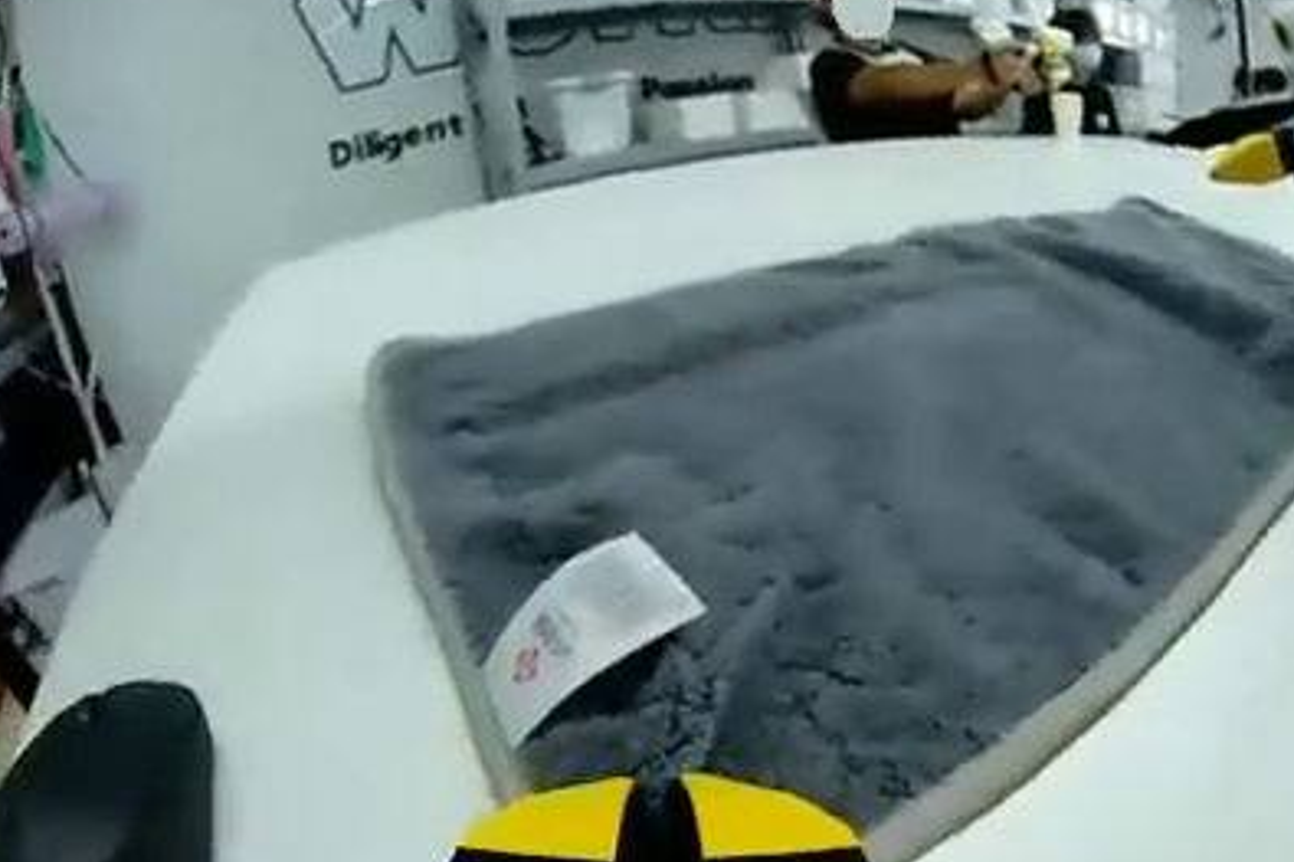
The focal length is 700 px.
far object the grey towel vs the white label near (614, 598):
the grey towel
the white label near (614, 598) tip-to-tip length:
4.8 cm
